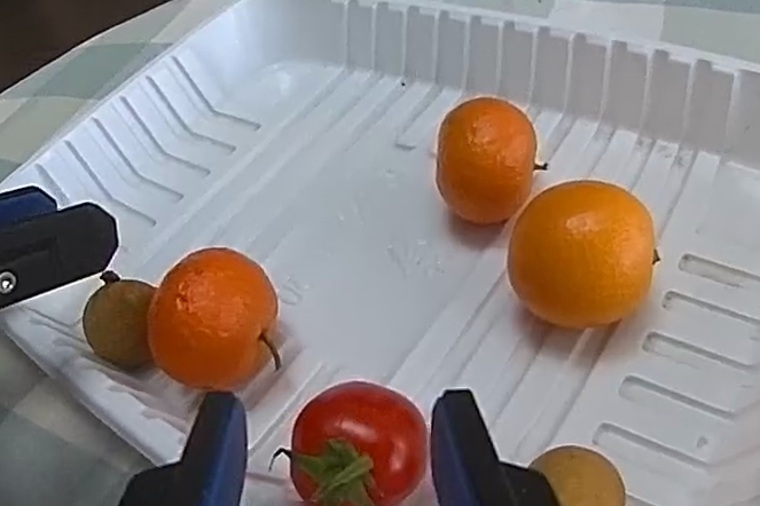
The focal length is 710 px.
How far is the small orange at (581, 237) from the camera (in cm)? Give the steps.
True size ≈ 3.7 cm
Edge pixels: (581, 180), (581, 327)
Apparent size = 327 - 180 = 147 px
Distance = focal length × true size / apparent size = 710 × 3.7 / 147 = 17.9 cm
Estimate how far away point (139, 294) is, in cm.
20.0
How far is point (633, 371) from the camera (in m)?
0.168
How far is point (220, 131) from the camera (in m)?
0.296
